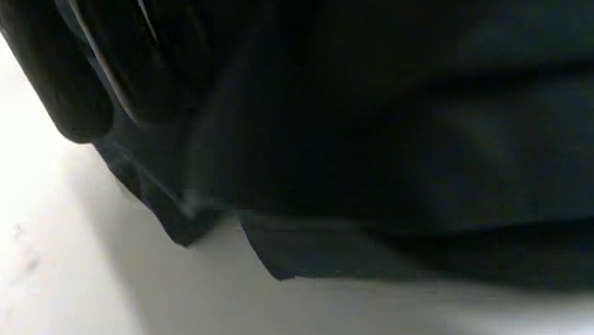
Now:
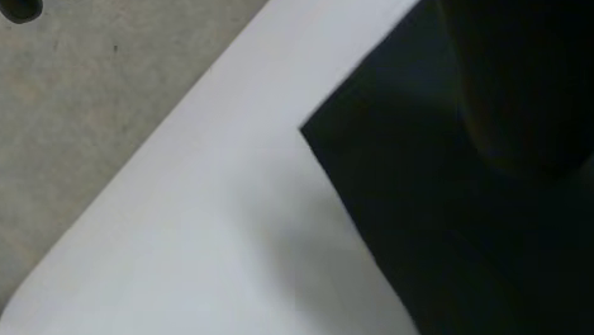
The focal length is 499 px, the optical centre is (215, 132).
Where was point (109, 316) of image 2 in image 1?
out of view
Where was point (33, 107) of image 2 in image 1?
out of view
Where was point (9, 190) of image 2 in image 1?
out of view
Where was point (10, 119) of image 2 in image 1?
out of view
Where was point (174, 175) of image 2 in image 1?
out of view
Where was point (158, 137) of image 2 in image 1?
out of view
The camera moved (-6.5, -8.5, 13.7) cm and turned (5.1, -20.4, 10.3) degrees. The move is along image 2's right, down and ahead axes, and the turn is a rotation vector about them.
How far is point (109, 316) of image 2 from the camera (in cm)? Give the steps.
In image 1: out of view, so can't triangulate
Estimated depth ≈ 39.1 cm
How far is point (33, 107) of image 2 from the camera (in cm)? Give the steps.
In image 1: out of view, so can't triangulate
Estimated depth ≈ 57.3 cm
